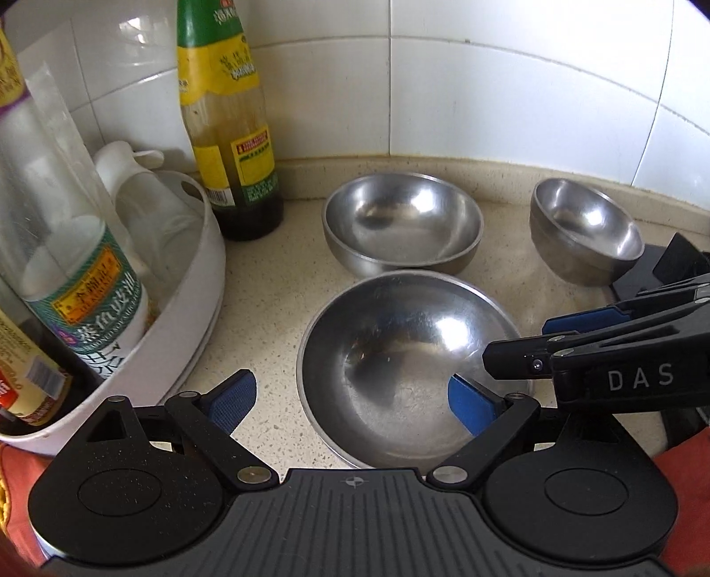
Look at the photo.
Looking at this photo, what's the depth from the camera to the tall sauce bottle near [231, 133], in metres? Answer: ~0.218 metres
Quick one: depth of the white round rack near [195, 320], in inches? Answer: ~7.8 inches
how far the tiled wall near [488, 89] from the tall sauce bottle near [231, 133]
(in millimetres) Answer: ~236 millimetres
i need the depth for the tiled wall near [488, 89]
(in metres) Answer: ~0.251 metres
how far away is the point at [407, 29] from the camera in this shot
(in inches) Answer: ~8.4 inches
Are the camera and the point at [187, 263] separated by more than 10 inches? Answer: no
